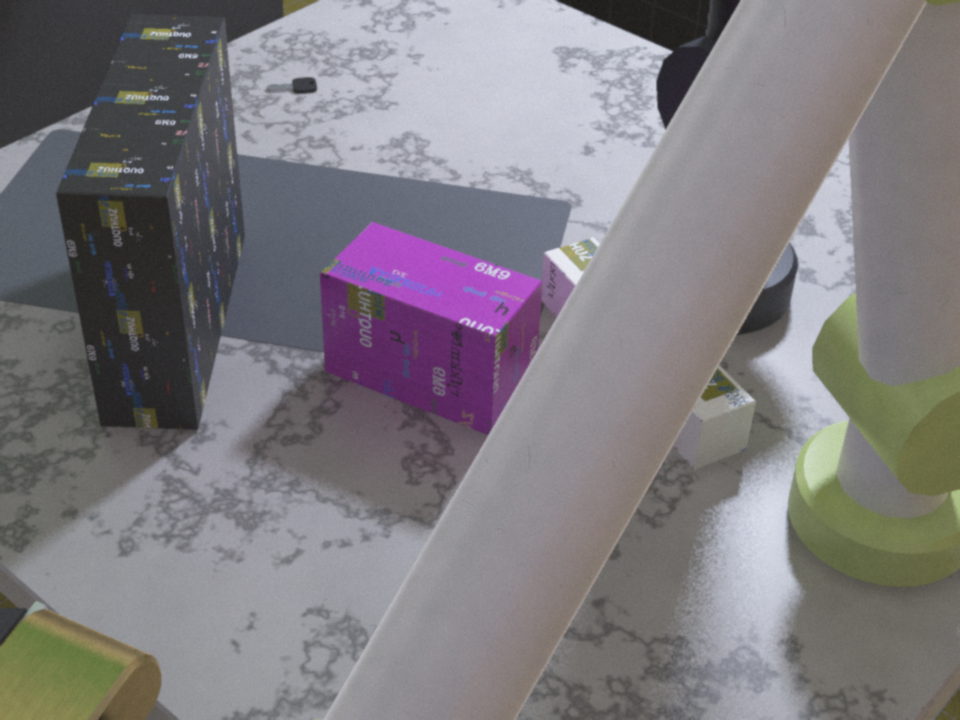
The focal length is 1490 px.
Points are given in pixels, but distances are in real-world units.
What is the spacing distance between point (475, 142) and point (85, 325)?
40.1cm

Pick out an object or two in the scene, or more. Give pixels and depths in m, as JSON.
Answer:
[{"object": "box", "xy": [155, 221], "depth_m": 0.793}]

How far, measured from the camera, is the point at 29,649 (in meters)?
0.617

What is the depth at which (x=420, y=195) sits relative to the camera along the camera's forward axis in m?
1.087

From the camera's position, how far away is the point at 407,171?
111.1 cm

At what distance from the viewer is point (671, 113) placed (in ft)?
2.986

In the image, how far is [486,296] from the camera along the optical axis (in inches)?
34.34

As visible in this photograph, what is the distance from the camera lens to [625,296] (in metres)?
0.537

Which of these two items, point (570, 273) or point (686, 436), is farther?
point (570, 273)

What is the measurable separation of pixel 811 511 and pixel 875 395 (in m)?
0.090

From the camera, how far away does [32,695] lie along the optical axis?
60.2 cm

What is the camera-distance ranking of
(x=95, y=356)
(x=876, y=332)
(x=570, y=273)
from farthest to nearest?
(x=570, y=273)
(x=95, y=356)
(x=876, y=332)

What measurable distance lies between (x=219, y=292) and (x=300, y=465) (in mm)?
141

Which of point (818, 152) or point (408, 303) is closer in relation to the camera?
point (818, 152)

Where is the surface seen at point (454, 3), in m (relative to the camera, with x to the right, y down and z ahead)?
(-0.022, -0.314, 1.311)

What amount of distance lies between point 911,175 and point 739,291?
15.1 centimetres

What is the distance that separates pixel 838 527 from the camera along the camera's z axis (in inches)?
31.72

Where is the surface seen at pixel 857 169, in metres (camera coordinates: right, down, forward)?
(0.170, -0.086, 0.670)
